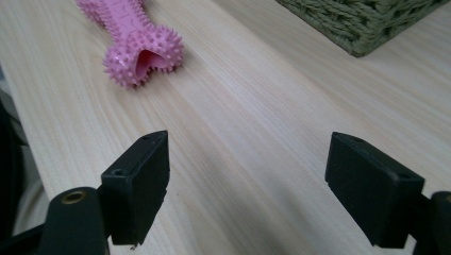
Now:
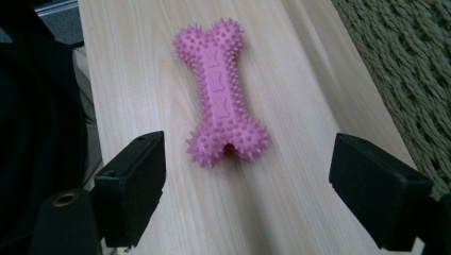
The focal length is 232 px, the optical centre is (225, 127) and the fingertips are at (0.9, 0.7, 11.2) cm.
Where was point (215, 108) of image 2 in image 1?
[123, 28]
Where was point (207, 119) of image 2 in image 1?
[118, 39]
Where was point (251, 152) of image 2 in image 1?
[170, 55]
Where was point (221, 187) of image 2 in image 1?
[153, 103]
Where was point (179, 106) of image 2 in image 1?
[98, 58]
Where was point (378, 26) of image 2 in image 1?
out of view
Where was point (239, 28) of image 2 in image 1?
out of view
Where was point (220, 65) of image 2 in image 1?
[122, 1]
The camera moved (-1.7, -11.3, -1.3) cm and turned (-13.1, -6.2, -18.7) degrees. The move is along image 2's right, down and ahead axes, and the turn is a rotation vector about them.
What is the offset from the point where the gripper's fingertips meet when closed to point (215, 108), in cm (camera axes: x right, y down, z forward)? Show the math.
Match in image 1: (123, 28)
Lens distortion: small
Without the rotation = (123, 28) rotated by (13.1, 6.2, 18.7) degrees = (188, -65)
Parallax in y = -65 − 108 = -173 px
Pixels from centre = -65 − 127 = -192 px
Depth = (focal length × move down − pixels from centre × move ahead) / parallax = (232 × (-11.3) − (-192) × (-1.3)) / (-173) = (-2621.6 − 249.6) / (-173) = -2871.2 / (-173) = 16.6 cm
Right of the camera = (x − centre x) × depth / focal length = (215 − 225) × 16.6 / 232 = -0.7 cm
Down from the camera = (y − centre y) × depth / focal length = (108 − 127) × 16.6 / 232 = -1.4 cm
From the fingertips = (right, down, depth) − fingertips = (-0.7, -1.4, 16.6) − (0.9, 0.7, 11.2) = (-1.6, -2.1, 5.4) cm
Between the fingers? no
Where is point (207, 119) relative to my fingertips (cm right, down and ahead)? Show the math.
Match in image 1: (118, 39)
Lens distortion: small
Without the rotation = (118, 39) rotated by (13.1, 6.2, 18.7) degrees = (180, -53)
Parallax in y = -53 − 119 = -172 px
Pixels from centre = -53 − 127 = -180 px
Depth = (focal length × move down − pixels from centre × move ahead) / parallax = (232 × (-11.3) − (-180) × (-1.3)) / (-172) = (-2621.6 − 234) / (-172) = -2855.6 / (-172) = 16.6 cm
Right of the camera = (x − centre x) × depth / focal length = (207 − 225) × 16.6 / 232 = -1.3 cm
Down from the camera = (y − centre y) × depth / focal length = (119 − 127) × 16.6 / 232 = -0.6 cm
From the fingertips = (right, down, depth) − fingertips = (-1.3, -0.6, 16.6) − (0.9, 0.7, 11.2) = (-2.2, -1.3, 5.4) cm
Between the fingers? no
